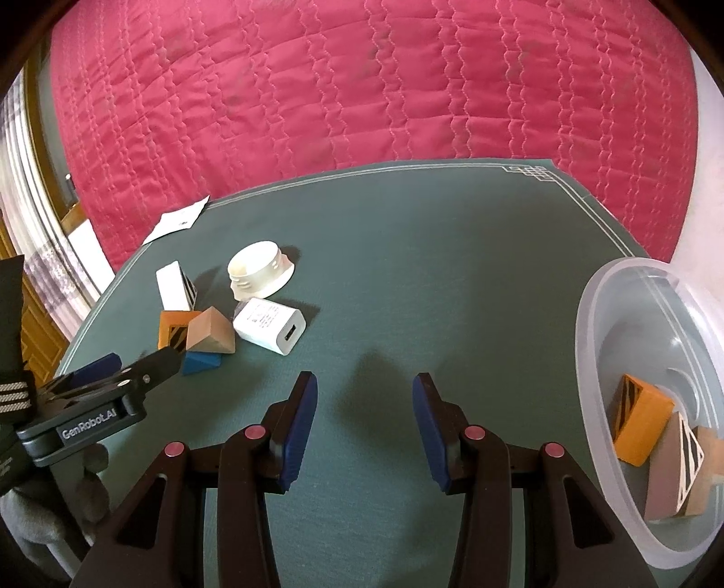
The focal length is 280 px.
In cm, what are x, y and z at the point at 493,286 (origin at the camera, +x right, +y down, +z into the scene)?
(9.8, -1.4, 19.2)

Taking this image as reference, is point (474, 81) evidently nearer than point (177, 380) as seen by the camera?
No

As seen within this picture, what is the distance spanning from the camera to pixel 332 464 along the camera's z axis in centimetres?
12.7

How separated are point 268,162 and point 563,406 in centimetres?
52.4

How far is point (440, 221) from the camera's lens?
26.4 centimetres

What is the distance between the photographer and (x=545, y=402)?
0.124 meters

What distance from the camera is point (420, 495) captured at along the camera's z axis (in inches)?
4.24

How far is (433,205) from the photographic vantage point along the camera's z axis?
11.43 inches

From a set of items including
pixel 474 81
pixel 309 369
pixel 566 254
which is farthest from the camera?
pixel 474 81

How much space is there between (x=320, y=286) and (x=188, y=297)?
0.134 metres

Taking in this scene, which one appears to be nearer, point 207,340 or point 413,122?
point 207,340

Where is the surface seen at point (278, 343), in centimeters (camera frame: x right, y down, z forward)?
(-5.3, 2.4, 17.1)

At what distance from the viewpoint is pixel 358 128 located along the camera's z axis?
385mm

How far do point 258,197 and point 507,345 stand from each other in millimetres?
420

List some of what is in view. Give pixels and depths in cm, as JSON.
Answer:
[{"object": "bowl", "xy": [588, 316], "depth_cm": 11.7}]

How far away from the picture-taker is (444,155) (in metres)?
0.397

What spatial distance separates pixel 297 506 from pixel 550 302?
0.208 metres

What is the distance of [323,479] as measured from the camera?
0.121 metres
